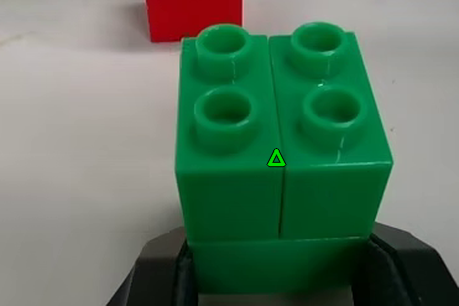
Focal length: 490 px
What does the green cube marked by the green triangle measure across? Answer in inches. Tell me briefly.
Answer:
Looks like 1.3 in.
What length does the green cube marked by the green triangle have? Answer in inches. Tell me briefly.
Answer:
1.9 in end to end.
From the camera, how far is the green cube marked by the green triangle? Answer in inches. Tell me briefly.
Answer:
Maybe 2.9 in.
